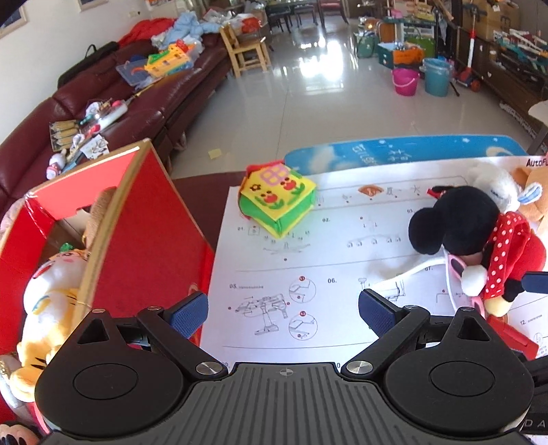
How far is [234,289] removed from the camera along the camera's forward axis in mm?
343

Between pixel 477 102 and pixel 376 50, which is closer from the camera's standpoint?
pixel 477 102

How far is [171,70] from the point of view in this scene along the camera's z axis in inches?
60.69

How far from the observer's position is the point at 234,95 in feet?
6.40

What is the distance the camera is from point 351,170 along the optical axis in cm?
42.4

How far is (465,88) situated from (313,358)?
231.6 cm

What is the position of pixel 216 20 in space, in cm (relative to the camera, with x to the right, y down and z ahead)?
(-76.4, -237.3, 203.9)

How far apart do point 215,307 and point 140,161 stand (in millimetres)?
211

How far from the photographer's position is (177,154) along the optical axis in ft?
5.06

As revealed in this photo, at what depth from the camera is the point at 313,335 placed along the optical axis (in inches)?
11.39

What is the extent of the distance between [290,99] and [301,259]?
5.498ft

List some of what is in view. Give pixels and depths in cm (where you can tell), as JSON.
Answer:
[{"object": "red cardboard box", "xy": [147, 240], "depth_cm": 22.0}, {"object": "white instruction sheet", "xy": [274, 274], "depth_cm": 34.9}, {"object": "cluttered maroon sofa", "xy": [149, 113], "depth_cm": 118.3}, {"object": "Minnie Mouse plush", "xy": [480, 233], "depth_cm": 23.0}, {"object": "tiger plush", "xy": [51, 294]}]

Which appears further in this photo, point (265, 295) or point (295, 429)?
point (265, 295)

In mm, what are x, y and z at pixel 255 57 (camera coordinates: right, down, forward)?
(-305, -1843, 2216)

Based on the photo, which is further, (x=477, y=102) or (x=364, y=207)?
(x=477, y=102)

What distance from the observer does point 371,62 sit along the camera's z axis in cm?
199.0

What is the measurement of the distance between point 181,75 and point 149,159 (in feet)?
5.82

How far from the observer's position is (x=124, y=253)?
181mm
